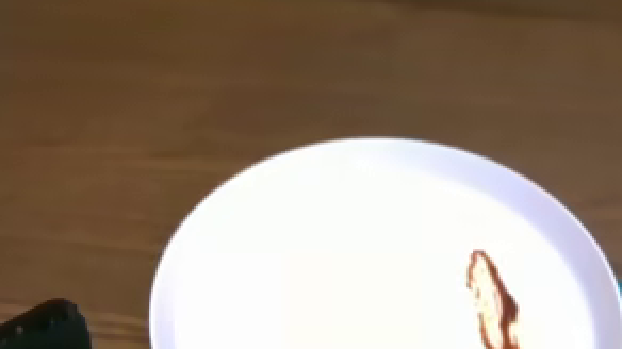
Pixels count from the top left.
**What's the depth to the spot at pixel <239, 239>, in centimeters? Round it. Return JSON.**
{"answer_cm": 32}

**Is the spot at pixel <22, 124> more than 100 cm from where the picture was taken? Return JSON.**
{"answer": false}

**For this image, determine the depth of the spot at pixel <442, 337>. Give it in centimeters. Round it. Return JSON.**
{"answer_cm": 30}

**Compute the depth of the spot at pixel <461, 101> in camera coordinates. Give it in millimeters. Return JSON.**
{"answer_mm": 473}

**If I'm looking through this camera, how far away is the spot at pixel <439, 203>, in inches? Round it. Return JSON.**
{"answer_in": 13}

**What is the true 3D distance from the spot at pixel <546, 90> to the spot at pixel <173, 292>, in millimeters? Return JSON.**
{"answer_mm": 313}

